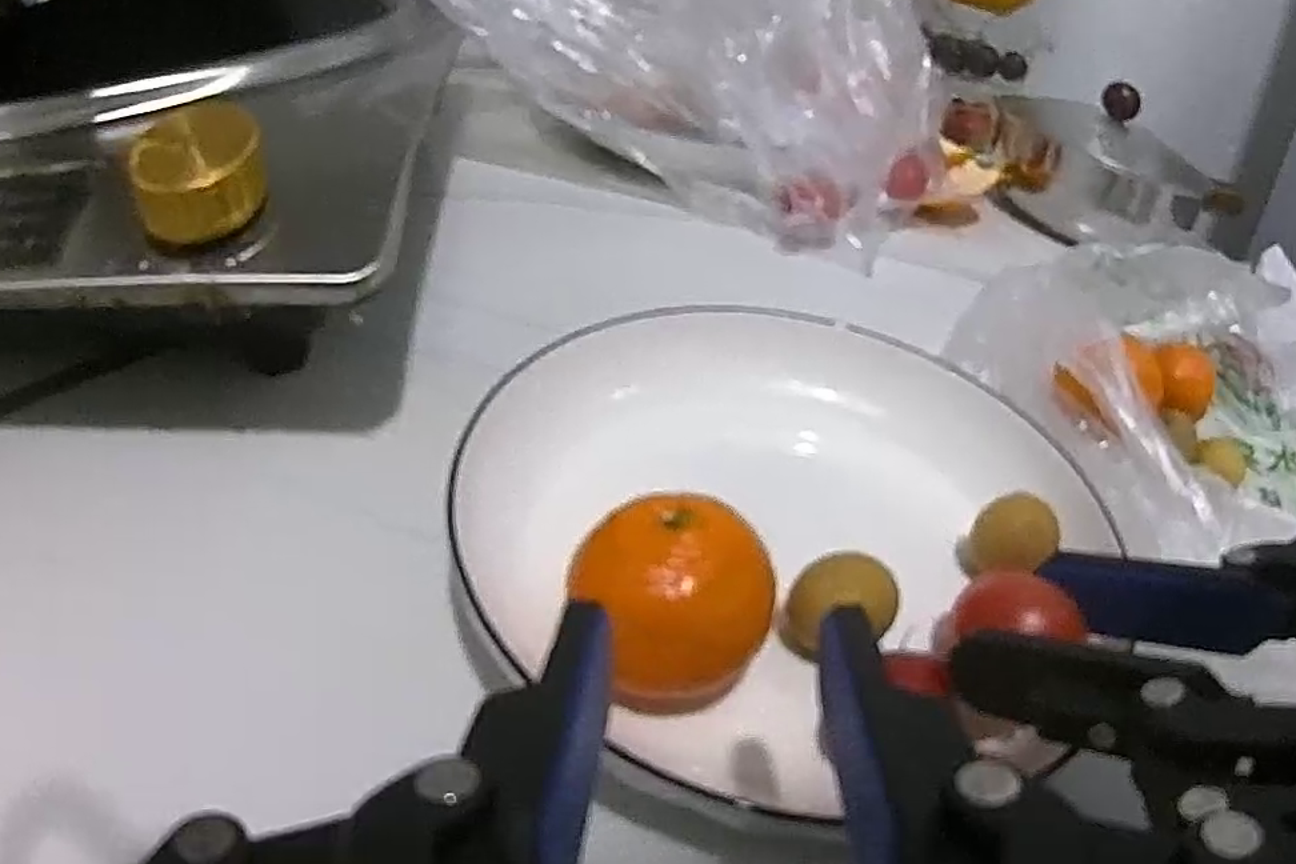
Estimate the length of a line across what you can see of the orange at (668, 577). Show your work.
Actual size ≈ 4.5 cm
Endpoints: (632, 498), (724, 697)
Size in pixels = √((724 - 632)² + (697 - 498)²) = 219 px
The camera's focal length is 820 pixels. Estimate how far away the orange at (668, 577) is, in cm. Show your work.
Depth = focal length × actual size / size in pixels = 820 × 4.5 / 219 = 16.8 cm
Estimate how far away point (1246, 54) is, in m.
0.77
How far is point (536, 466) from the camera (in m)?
0.21
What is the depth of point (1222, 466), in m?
0.27
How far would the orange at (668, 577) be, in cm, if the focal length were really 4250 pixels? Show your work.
Depth = focal length × actual size / size in pixels = 4250 × 4.5 / 219 = 87.3 cm
